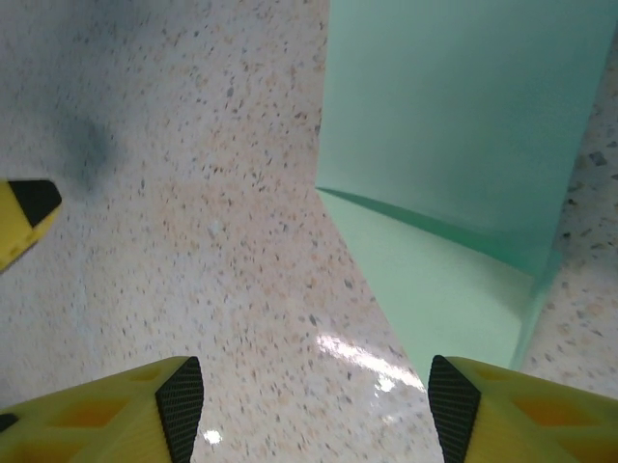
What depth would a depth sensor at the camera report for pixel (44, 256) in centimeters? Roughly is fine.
31 cm

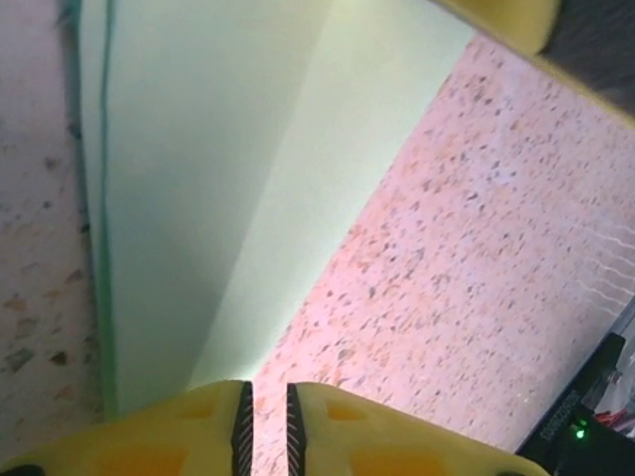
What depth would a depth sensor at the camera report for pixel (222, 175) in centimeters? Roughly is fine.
8 cm

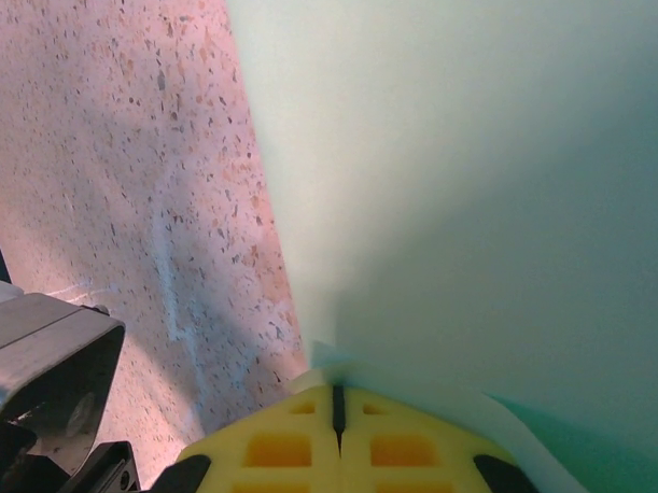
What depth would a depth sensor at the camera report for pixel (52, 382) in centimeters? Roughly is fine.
8 cm

